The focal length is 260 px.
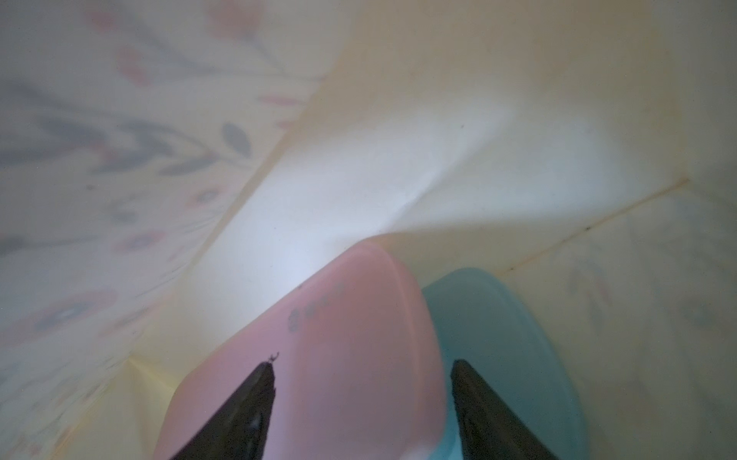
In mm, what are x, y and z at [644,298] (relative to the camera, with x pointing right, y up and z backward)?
(114, -26, -104)

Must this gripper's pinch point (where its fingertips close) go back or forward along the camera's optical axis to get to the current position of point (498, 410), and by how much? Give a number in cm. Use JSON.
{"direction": "back", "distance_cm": 2.5}

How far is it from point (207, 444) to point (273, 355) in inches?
3.69

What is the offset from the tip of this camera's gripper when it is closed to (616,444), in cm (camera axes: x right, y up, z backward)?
(9.6, -2.6, -0.3)

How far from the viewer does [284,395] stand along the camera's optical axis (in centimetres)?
13.5

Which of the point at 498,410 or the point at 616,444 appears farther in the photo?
the point at 616,444

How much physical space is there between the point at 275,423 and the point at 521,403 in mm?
116

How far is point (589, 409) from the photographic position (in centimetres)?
10.4

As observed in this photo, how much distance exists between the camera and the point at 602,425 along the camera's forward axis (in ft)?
0.333

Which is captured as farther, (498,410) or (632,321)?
(632,321)

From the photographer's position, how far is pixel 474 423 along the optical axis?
7.8cm

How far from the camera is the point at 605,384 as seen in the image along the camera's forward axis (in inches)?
4.10

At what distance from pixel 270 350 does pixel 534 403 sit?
135 mm

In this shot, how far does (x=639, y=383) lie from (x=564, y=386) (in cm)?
2.5

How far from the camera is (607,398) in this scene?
103mm

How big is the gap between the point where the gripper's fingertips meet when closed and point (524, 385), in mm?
72

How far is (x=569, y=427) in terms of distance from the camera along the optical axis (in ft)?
0.331

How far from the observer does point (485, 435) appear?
0.237 feet

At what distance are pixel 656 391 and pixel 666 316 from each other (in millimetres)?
26

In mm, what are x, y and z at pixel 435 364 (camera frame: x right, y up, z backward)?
(28, -49, -101)

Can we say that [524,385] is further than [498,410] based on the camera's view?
Yes

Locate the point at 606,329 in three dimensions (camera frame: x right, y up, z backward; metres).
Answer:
(0.102, -0.040, -0.108)

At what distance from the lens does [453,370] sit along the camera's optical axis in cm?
9.3
